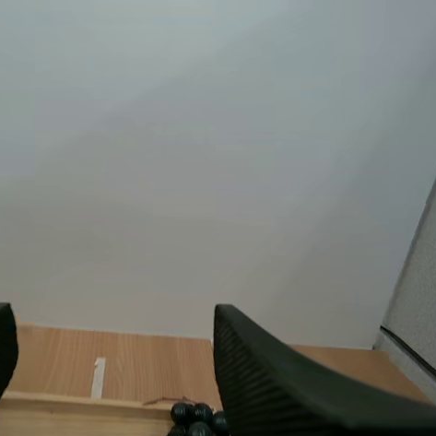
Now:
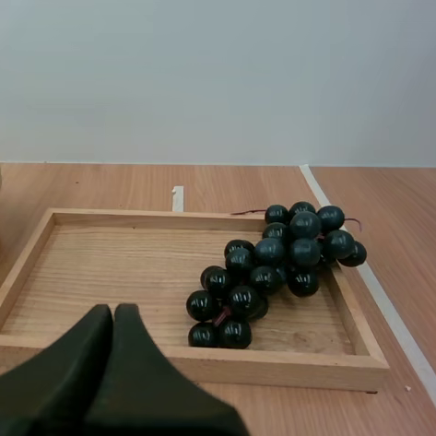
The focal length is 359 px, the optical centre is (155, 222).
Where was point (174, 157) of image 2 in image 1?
[101, 324]
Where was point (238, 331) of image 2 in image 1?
out of view
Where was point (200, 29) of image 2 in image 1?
[130, 228]
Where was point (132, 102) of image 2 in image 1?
[66, 276]
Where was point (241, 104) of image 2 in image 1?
[162, 286]
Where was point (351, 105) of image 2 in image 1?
[251, 293]
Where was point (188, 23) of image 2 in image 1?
[120, 222]
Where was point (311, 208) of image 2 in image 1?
[208, 411]
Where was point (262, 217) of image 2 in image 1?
[169, 409]
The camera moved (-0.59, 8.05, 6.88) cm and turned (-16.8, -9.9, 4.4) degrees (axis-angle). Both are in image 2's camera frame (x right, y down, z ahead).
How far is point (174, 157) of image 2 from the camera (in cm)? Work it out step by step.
In image 1: (101, 324)
Lens distortion: small
Corrected for the turn = (101, 324) rotated by (16.8, 9.9, -4.4) degrees = (168, 217)
Parallax in y = 217 − 157 = 60 px
Pixels from centre = 217 − 222 = -5 px
Depth = (focal length × move down − pixels from centre × move ahead) ÷ parallax = (359 × 8.05 − (-5) × 6.88) ÷ 60 = (2889.95 − (-34.4)) ÷ 60 = 2924.35 ÷ 60 = 48.7 cm
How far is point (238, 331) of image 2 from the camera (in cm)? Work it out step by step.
In image 1: out of view, so can't triangulate
Depth by eye ≈ 22.6 cm
